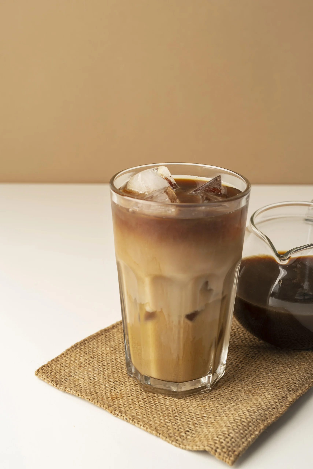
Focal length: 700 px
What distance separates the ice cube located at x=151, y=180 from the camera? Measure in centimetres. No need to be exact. 45 cm
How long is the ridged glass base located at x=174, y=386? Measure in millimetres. 58 mm
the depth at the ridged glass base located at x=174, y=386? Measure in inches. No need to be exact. 18 in
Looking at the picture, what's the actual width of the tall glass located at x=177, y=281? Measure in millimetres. 74 mm
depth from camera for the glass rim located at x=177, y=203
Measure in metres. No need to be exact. 0.41 m
